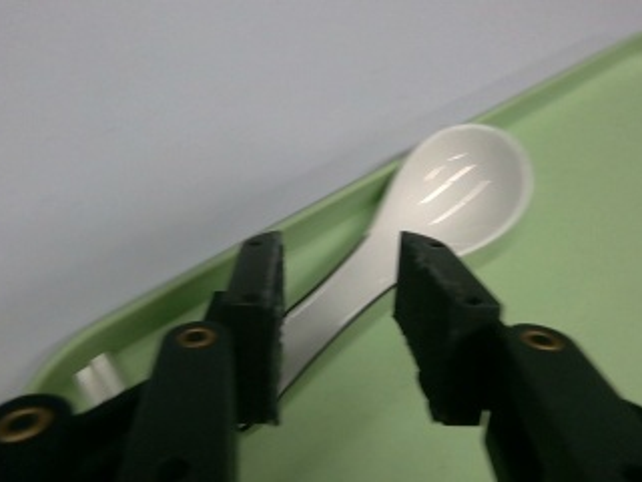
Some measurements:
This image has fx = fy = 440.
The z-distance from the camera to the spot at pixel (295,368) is 0.13 meters.
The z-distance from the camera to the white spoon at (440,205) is 0.17 meters.
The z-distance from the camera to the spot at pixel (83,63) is 0.18 meters.
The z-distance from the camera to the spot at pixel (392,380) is 0.14 meters.
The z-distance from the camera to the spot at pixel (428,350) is 0.08 meters.
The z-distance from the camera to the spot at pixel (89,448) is 0.06 meters.
